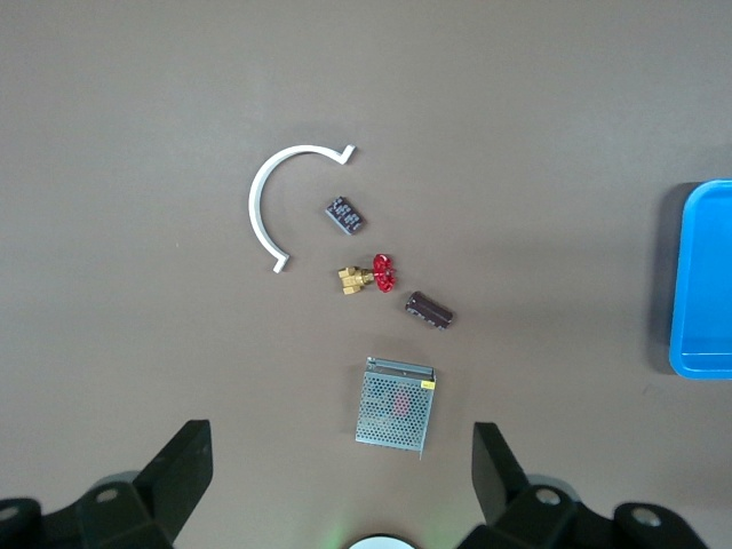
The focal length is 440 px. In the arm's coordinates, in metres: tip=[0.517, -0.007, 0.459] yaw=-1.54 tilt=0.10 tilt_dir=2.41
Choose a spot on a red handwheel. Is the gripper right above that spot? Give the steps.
Red handwheel: pixel (384, 277)
Where the gripper would land: (384, 275)
Error right in the image ≈ 0.000 m
Error up in the image ≈ -0.003 m
Image right, in the arm's axes = (cos(yaw), sin(yaw)) = (cos(-1.54), sin(-1.54)) = (0.031, -1.000)
Image up, in the arm's axes = (-sin(yaw), cos(yaw)) = (1.000, 0.031)
Move = error right · image right + error up · image up = 0.000 · (0.031, -1.000) + (-0.003) · (1.000, 0.031) = (-0.003, 0.000) m
Target = tip + move = (0.517, -0.007) + (-0.003, 0.000) = (0.514, -0.007) m
Distance to move = √((-0.003)² + 0.000²) = 0.003 m
Lined up (within 0.02 m)? 0.003 < 0.02, so yes
